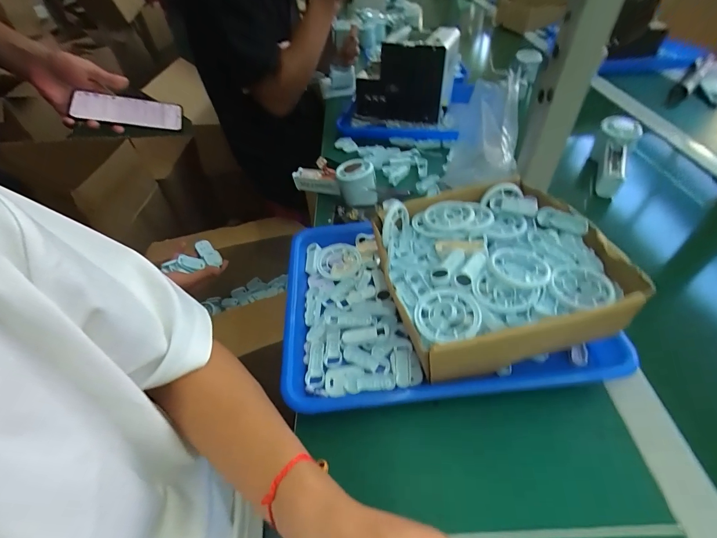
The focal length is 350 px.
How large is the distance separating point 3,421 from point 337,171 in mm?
448

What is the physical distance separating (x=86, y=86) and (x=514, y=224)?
2.258 feet

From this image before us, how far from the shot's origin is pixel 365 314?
386mm

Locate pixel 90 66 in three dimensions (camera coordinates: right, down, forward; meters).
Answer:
(-0.420, -0.317, 0.540)

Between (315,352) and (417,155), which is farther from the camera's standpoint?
(417,155)

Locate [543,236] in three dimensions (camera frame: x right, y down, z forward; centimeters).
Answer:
(19.9, -3.5, 37.1)

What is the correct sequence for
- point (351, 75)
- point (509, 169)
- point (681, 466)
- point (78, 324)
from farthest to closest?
1. point (351, 75)
2. point (509, 169)
3. point (681, 466)
4. point (78, 324)

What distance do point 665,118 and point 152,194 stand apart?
146.9 centimetres

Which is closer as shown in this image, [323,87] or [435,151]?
[435,151]

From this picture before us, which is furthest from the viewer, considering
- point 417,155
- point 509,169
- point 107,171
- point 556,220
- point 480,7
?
point 480,7

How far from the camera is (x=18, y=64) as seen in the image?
52.4cm

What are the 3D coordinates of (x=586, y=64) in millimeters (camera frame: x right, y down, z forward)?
(246, -221, 372)

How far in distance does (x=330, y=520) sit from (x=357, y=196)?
414 mm

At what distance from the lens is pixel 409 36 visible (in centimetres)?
68.0

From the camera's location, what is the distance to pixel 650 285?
0.29 m

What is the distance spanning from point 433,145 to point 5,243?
0.61 metres

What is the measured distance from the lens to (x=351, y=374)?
35.2 centimetres

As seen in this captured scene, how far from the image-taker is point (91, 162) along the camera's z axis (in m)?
1.14

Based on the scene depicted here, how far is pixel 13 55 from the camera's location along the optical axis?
1.704 ft

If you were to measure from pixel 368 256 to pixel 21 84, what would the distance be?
172.8 centimetres

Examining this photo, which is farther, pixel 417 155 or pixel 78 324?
pixel 417 155

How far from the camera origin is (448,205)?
41.2cm

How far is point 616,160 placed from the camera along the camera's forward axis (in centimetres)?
54.5
